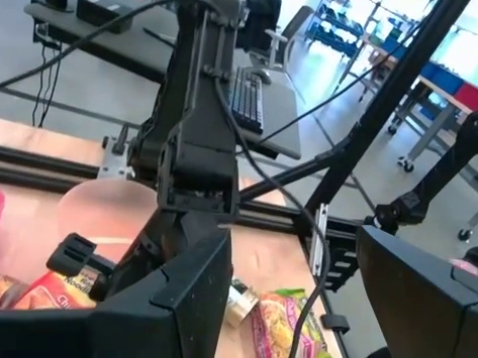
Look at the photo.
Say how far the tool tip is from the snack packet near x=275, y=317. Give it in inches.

About 18 inches.

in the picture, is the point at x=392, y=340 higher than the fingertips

No.

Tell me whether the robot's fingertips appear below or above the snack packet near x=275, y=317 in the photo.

Above.

